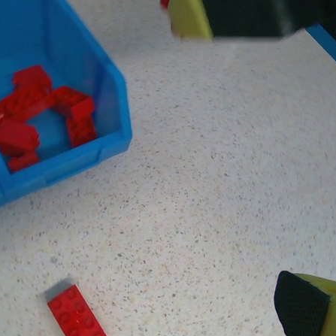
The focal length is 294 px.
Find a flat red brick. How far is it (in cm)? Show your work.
Location: (78, 322)
Endpoints: (63, 332), (93, 314)
Size in the image = sqrt((93 - 63)^2 + (332 - 314)^2) = 35 px
True size: about 3.2 cm
Distance = focal length * true size / size in the image = 294 * 3.2 / 35 = 26.9 cm
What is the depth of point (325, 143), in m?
0.478
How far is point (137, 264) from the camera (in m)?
0.332
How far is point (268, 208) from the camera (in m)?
0.399
